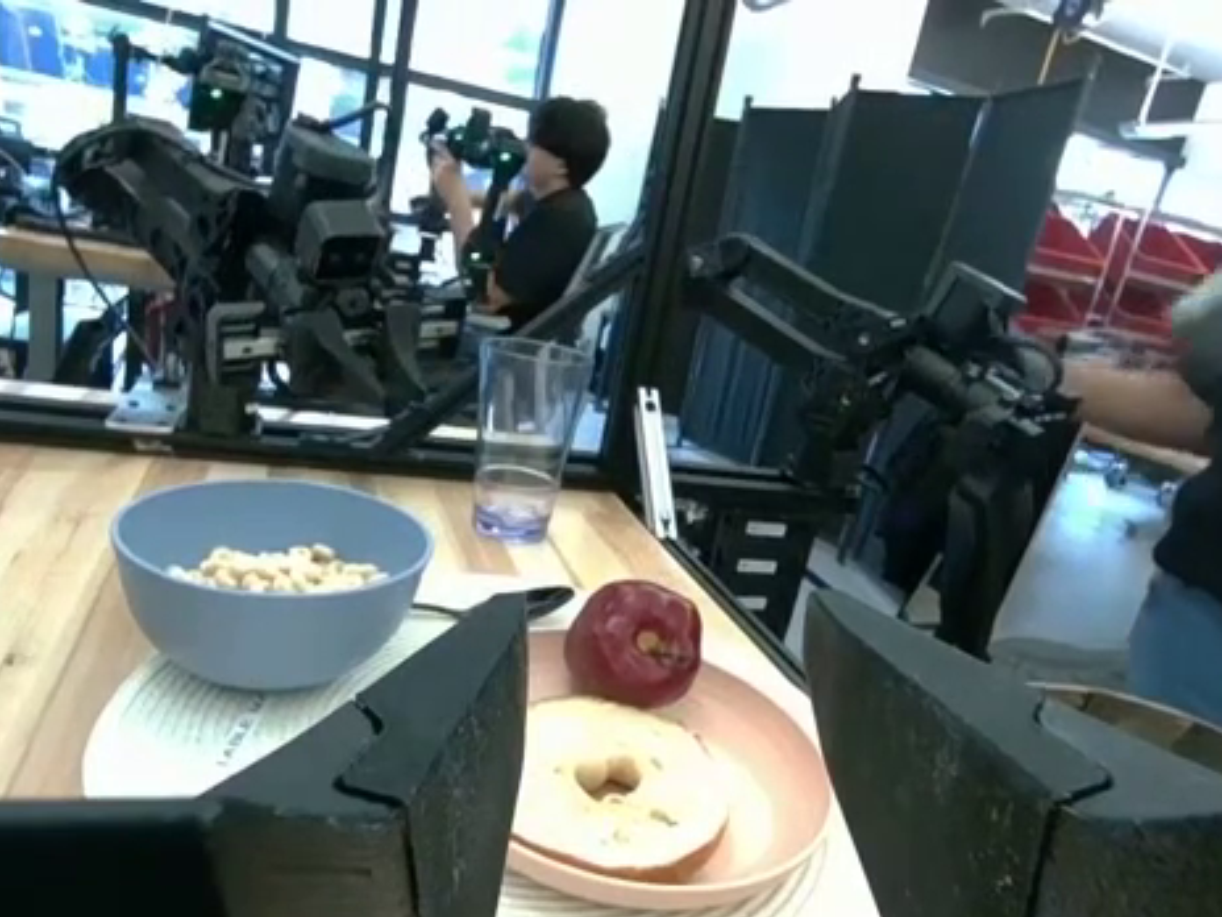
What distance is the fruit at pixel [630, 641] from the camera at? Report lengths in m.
Approx. 0.412 m
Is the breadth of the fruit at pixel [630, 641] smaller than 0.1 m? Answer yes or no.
Yes
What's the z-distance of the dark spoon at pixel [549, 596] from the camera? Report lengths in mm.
Approx. 567 mm
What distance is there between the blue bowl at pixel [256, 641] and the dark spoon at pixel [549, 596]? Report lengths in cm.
Approx. 22.8 cm
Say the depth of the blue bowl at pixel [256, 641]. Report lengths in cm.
Approx. 37.3 cm
